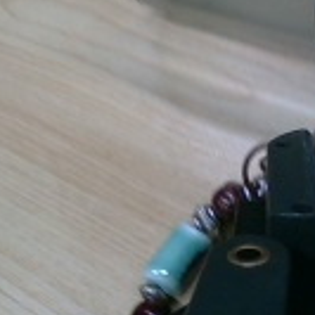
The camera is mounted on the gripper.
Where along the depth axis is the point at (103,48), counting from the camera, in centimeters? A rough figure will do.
17 centimeters.
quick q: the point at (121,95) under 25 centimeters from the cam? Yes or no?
Yes.
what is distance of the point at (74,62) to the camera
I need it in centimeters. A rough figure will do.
17 centimeters.
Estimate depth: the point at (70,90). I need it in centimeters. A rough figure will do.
16 centimeters.
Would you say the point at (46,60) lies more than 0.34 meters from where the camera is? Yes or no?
No.
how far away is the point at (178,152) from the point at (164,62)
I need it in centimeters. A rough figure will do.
3 centimeters.
